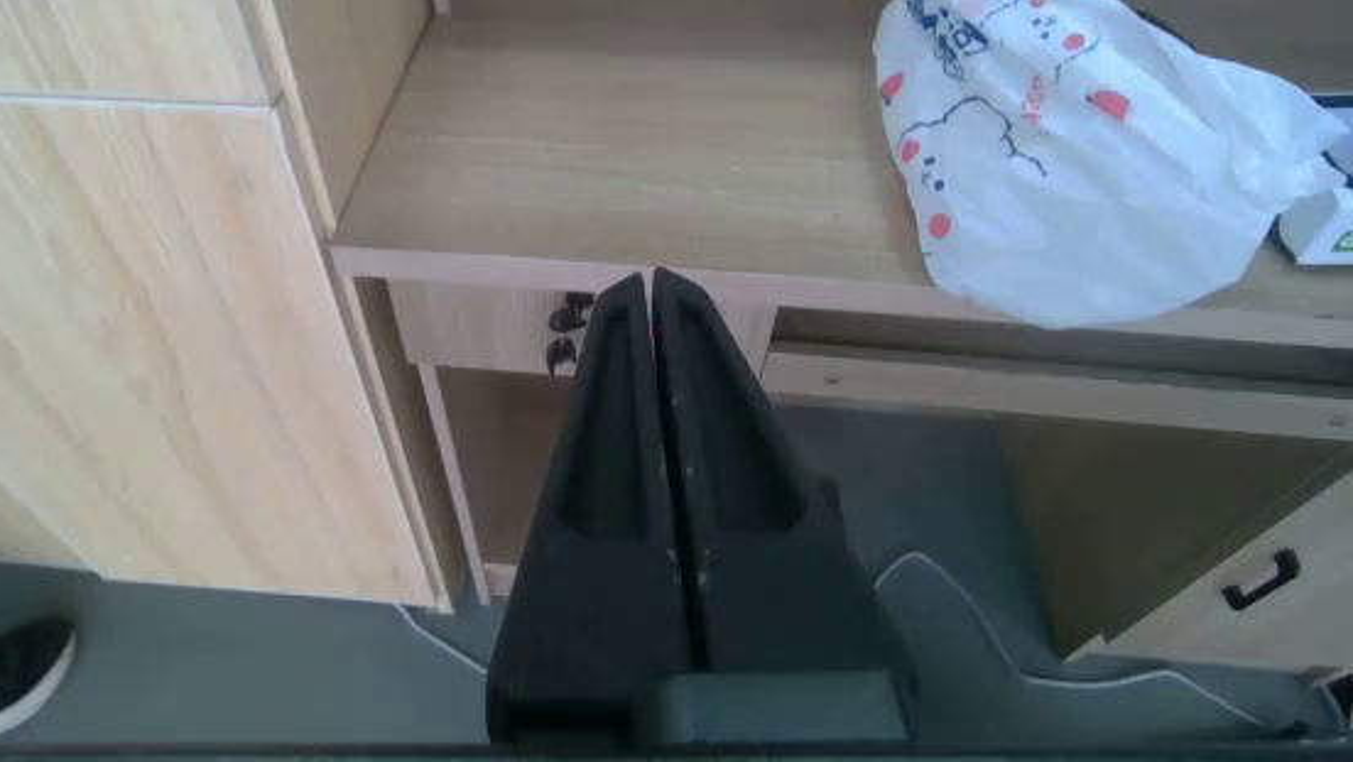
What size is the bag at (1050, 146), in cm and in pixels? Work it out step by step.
Real size ~ 27.0 cm
Edges: (875, 40), (1246, 264)
Size in the image = sqrt((1246 - 875)**2 + (264 - 40)**2) = 433 px
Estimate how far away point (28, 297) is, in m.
0.54
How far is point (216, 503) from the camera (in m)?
0.72
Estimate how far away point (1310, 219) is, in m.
0.50
